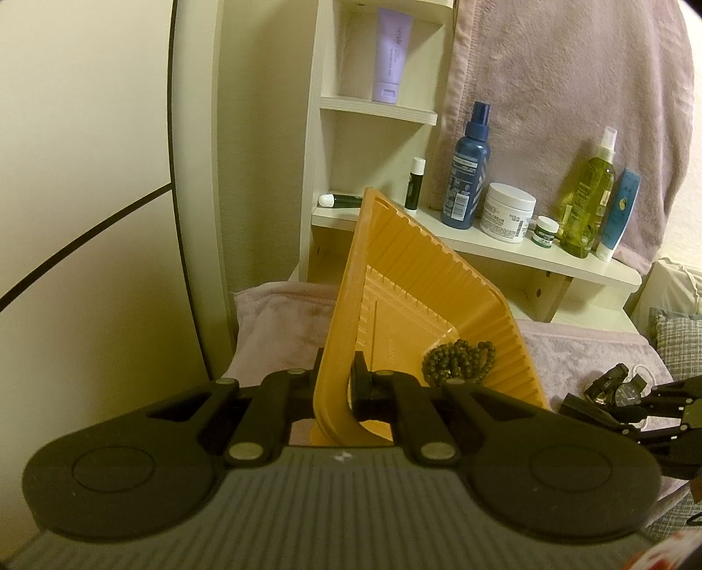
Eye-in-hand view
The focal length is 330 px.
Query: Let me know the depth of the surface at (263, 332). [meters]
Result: ~0.338 meters
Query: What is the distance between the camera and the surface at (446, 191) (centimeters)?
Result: ~38.6 centimeters
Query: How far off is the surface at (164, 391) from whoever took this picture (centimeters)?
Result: ~46.6 centimeters
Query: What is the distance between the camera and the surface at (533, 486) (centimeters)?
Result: ~4.2 centimeters
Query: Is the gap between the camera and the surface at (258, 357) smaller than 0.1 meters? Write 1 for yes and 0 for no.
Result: 0
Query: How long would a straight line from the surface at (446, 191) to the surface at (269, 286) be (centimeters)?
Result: ~25.0 centimeters
